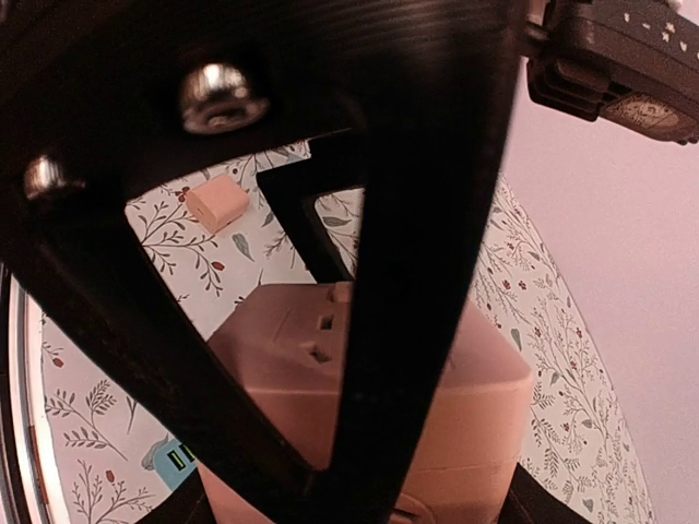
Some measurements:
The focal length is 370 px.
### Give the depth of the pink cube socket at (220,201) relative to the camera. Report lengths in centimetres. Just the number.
31

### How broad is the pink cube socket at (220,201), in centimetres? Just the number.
5

